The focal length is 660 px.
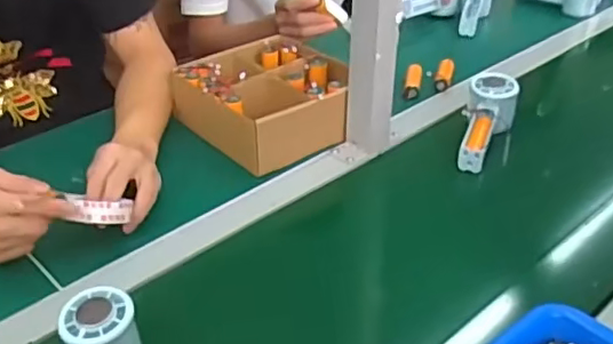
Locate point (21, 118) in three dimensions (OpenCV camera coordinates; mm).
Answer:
(-416, -79, 944)

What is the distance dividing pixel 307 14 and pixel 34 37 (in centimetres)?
41.1

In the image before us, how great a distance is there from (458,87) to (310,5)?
10.41 inches

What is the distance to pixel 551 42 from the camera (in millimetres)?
1222

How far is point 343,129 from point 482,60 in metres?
0.575

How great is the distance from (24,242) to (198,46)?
2.624 ft

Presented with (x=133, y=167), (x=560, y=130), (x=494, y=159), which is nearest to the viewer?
(x=133, y=167)

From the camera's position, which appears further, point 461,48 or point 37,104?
point 461,48

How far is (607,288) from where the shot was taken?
2.011 ft

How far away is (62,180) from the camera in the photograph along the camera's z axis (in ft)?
2.502

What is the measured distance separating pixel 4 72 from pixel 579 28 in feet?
3.286

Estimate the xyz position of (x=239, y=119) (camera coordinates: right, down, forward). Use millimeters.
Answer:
(-77, -60, 754)

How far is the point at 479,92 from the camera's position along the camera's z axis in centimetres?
83.4

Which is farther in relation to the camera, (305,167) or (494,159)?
(494,159)

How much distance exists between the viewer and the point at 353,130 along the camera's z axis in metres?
0.801

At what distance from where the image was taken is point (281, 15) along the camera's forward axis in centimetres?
105.9

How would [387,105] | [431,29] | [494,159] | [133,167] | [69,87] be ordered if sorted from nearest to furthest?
[133,167] < [387,105] < [494,159] < [69,87] < [431,29]

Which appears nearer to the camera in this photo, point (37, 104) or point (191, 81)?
point (191, 81)

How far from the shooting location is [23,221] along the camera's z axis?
595mm

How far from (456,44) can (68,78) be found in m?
0.711

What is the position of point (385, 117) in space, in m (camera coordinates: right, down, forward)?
(0.094, -0.065, 0.788)

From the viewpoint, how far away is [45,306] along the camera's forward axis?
1.948 ft

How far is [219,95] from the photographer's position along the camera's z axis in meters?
0.784
